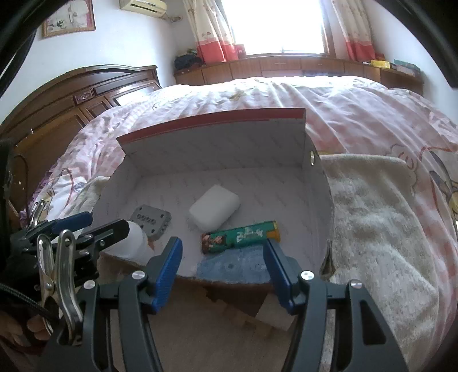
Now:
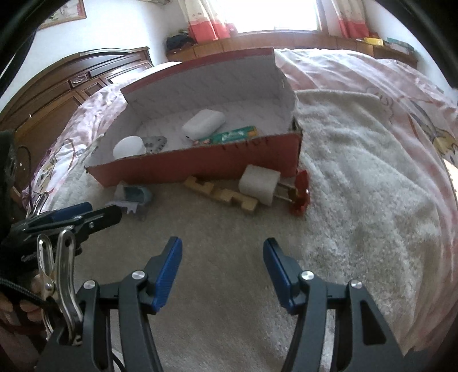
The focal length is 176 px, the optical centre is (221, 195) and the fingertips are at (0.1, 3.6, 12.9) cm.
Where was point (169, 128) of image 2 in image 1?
[173, 198]
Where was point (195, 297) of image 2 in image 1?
out of view
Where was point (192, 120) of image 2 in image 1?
[202, 203]
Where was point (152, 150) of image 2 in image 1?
[154, 230]
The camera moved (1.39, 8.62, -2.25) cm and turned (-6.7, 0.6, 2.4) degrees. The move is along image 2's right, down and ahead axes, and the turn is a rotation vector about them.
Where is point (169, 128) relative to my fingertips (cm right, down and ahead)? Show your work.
Same point in image 1: (173, 198)
Lens distortion: too large to triangulate
Depth by eye ≈ 26.1 cm
Right of the camera ≈ -8.4 cm
Down from the camera ≈ -10.8 cm
From the fingertips = (right, down, depth) - fingertips = (-8.4, -10.8, 26.1) - (0.1, 3.6, 12.9) = (-8.5, -14.4, 13.2) cm
Would the fingertips close on that exact spot? no
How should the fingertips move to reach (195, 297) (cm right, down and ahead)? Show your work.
Same point in image 1: out of view, so can't triangulate
Depth by eye ≈ 12.1 cm
Right of the camera ≈ -2.0 cm
Down from the camera ≈ 8.1 cm
From the fingertips = (right, down, depth) - fingertips = (-2.0, 8.1, 12.1) - (0.1, 3.6, 12.9) = (-2.1, 4.5, -0.8) cm
Would the fingertips close on that exact spot? no
